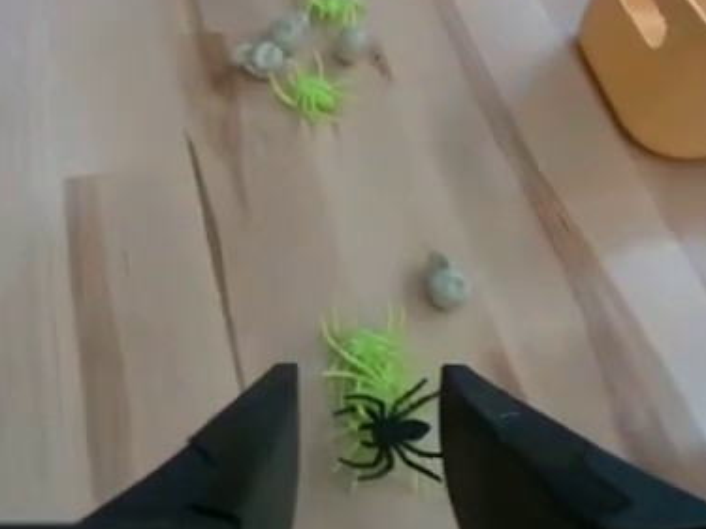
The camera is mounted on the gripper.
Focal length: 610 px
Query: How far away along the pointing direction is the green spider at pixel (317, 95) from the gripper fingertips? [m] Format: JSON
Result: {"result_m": 0.152}
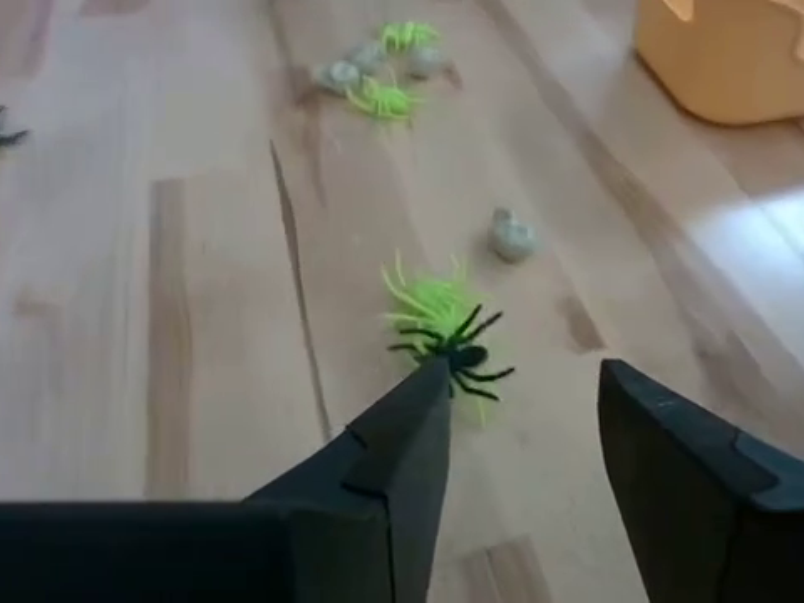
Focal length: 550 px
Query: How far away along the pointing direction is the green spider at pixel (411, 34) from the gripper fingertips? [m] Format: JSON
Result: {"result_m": 0.196}
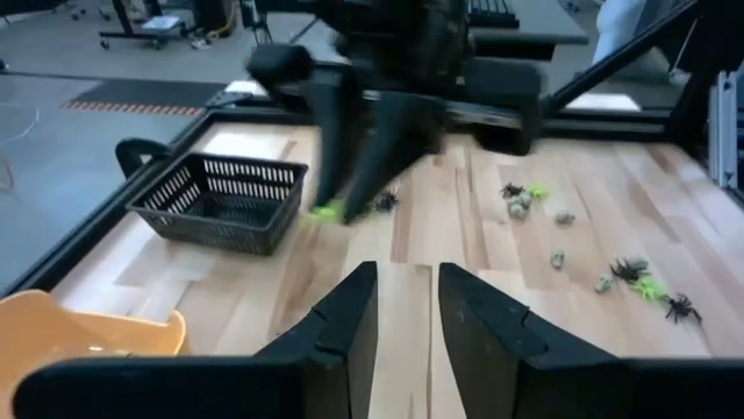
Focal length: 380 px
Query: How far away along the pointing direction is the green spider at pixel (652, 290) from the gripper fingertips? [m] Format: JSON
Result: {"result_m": 0.205}
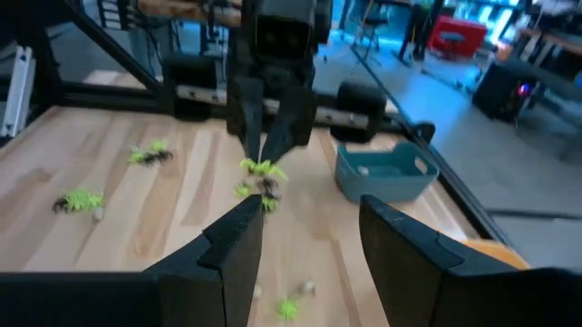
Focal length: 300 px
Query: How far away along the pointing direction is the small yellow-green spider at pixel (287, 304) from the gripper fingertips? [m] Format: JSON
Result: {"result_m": 0.144}
